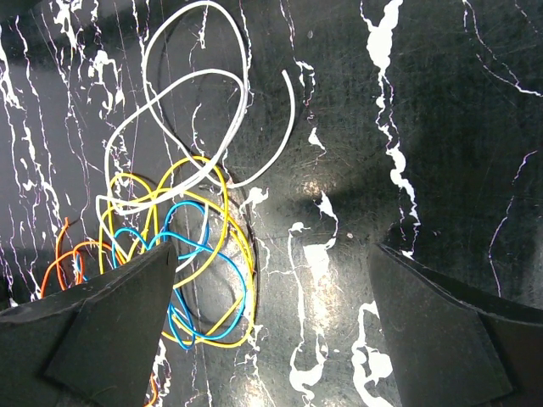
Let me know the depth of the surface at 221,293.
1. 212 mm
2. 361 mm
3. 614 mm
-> 1
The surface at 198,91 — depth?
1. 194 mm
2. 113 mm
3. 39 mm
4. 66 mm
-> 1
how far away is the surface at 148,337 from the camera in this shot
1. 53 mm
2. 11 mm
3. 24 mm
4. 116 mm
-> 4
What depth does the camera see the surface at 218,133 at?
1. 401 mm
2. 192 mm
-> 2
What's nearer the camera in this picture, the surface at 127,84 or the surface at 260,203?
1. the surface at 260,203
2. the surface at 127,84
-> 1
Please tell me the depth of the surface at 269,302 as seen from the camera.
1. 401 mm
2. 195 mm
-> 2
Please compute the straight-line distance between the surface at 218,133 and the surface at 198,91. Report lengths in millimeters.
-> 28 mm
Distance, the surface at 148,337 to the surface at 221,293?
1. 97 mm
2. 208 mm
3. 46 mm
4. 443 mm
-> 1
